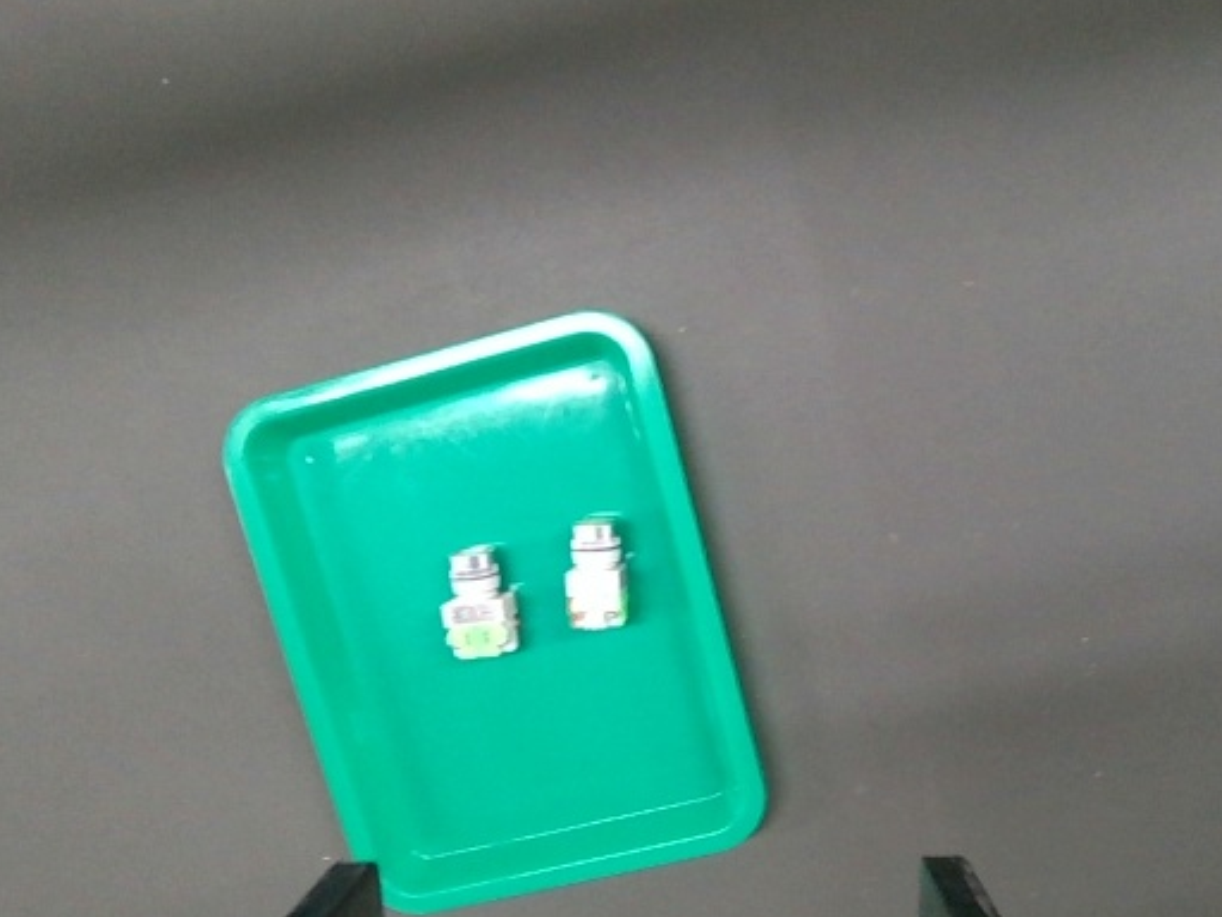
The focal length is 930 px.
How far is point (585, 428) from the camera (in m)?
0.557
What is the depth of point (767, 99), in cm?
52.2
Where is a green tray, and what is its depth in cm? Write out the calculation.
Location: (571, 758)
Edge pixels: (425, 356), (565, 882)
Apparent span = √((565 - 425)² + (882 - 356)²) = 544 px
True span ≈ 32.9 cm
Distance = focal length · true span / apparent span = 930 · 32.9 / 544 = 56.2 cm
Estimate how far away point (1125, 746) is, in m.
0.570
